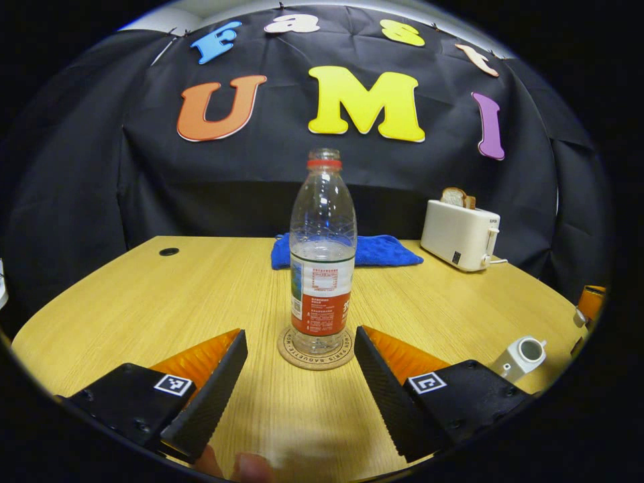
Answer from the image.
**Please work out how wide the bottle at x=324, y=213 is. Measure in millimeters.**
Just about 49 millimeters.

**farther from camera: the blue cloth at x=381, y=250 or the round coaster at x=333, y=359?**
the blue cloth

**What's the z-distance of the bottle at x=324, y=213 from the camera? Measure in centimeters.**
I'd estimate 14.9 centimeters.

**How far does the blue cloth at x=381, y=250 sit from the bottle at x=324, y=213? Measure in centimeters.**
It comes to 32.9 centimeters.

